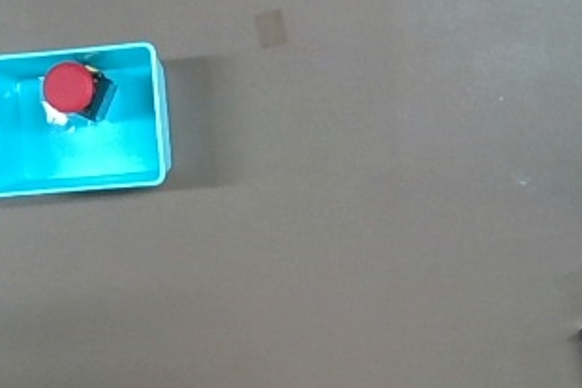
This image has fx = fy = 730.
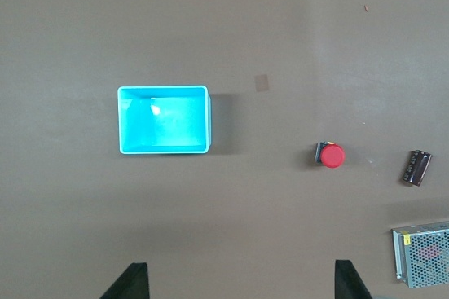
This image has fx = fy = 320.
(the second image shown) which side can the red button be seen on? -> right
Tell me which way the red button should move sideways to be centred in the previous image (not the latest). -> right
